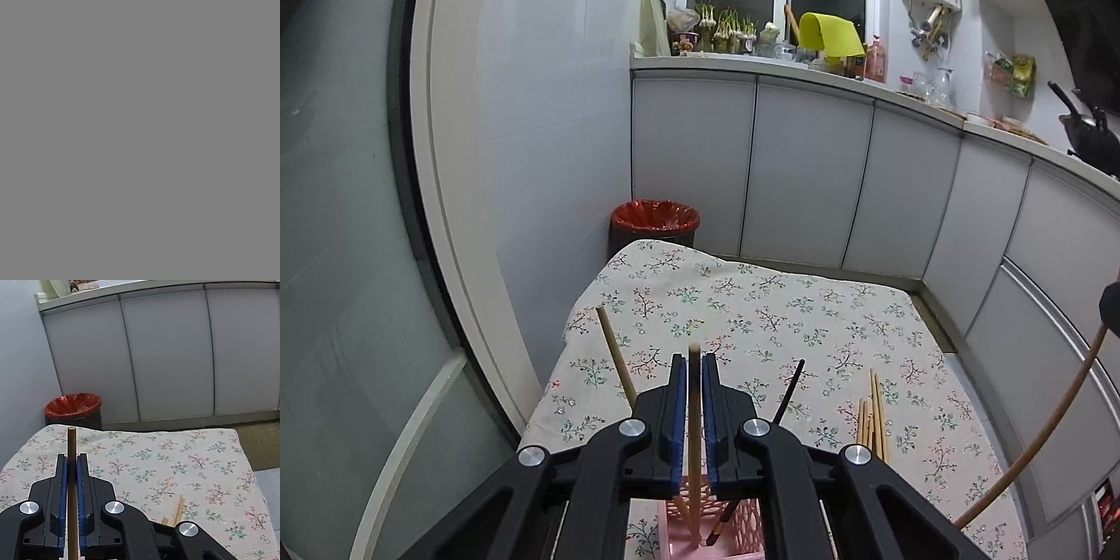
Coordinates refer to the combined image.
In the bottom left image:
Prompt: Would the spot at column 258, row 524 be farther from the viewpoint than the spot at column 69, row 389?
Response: No

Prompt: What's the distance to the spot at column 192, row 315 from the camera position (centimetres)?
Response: 98.8 cm

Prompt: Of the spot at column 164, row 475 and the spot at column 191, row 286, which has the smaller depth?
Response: The spot at column 164, row 475

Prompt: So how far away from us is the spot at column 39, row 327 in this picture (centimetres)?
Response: 100.0 cm

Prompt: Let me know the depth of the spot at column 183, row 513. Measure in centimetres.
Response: 43.8 cm

